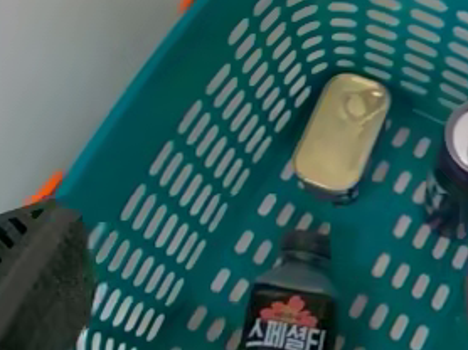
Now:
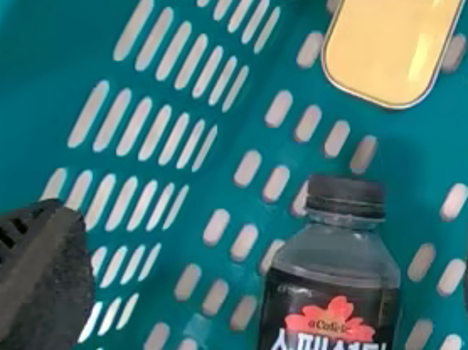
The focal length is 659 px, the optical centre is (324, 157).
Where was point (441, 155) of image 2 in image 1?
[372, 234]
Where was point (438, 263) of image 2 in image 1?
[369, 307]
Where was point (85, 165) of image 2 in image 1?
[153, 190]
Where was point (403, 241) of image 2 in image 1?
[345, 288]
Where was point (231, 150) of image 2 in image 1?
[234, 227]
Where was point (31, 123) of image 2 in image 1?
[137, 148]
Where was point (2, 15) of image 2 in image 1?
[140, 86]
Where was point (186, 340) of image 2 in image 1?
out of view
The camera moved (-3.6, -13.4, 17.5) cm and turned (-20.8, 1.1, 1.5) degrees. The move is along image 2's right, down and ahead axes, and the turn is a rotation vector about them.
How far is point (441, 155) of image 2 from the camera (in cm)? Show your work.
Same point in image 1: (372, 234)
Lens distortion: small
Without the rotation = (372, 234) rotated by (20.8, -1.1, -1.5) degrees = (359, -10)
Disparity in y = -10 - 155 = -165 px
Pixels from centre = -10 - 157 = -167 px
Depth = (focal length × move down - pixels from centre × move ahead) / disparity = (659 × (-13.4) - (-167) × 17.5) / (-165) = (-8830.6 - (-2922.5)) / (-165) = -5908.1 / (-165) = 35.8 cm
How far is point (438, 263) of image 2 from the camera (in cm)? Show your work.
Same point in image 1: (369, 307)
Lens distortion: small
Without the rotation = (369, 307) rotated by (20.8, -1.1, -1.5) degrees = (356, 64)
Disparity in y = 64 - 263 = -199 px
Pixels from centre = 64 - 157 = -93 px
Depth = (focal length × move down - pixels from centre × move ahead) / disparity = (659 × (-13.4) - (-93) × 17.5) / (-199) = (-8830.6 - (-1627.5)) / (-199) = -7203.1 / (-199) = 36.2 cm
